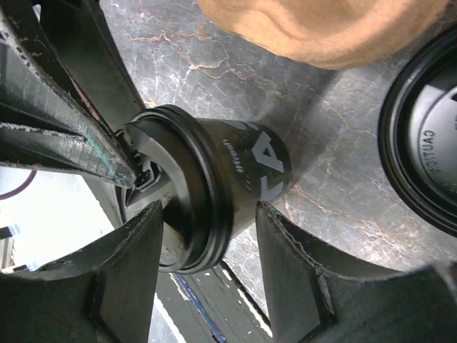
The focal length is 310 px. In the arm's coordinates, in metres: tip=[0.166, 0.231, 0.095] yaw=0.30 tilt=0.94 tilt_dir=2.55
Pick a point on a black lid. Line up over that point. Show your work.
Black lid: at (448, 116)
Where the gripper would land: (209, 207)
Offset right in the picture ≈ 0.085 m
Offset up in the picture ≈ 0.044 m
Picture right, in the arm's axes = (cos(yaw), sin(yaw)) = (cos(0.30), sin(0.30)) = (0.955, 0.296)
Picture up, in the arm's axes = (-sin(yaw), cos(yaw)) = (-0.296, 0.955)
Move = offset right × picture right + offset up × picture up = 0.085 × (0.955, 0.296) + 0.044 × (-0.296, 0.955) = (0.068, 0.067) m
New position = tip + move = (0.166, 0.231) + (0.068, 0.067) = (0.234, 0.298) m
Length of the move = √(0.068² + 0.067²) = 0.095 m
Lined up to begin with (within 0.02 m)? 0.095 ≥ 0.02, so no
